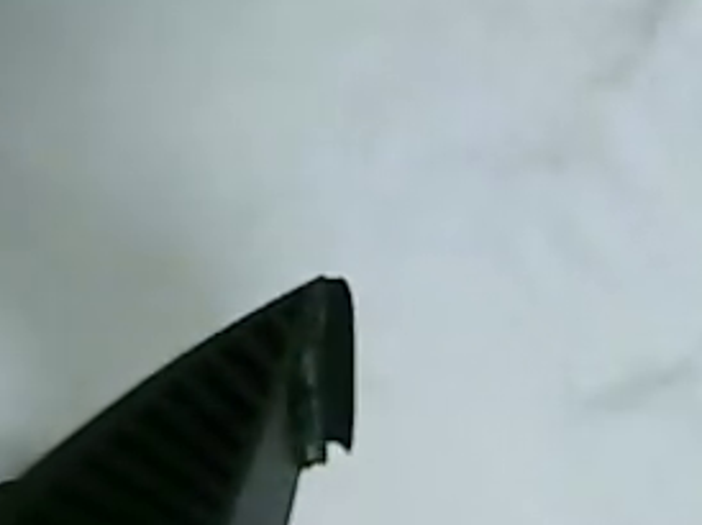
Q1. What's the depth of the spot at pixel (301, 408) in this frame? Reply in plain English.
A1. It's 12.3 centimetres away.

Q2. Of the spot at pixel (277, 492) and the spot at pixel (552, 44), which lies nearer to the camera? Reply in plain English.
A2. The spot at pixel (277, 492) is closest.

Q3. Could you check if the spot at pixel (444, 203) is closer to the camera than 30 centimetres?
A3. yes

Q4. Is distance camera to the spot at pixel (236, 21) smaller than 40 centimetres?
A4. yes

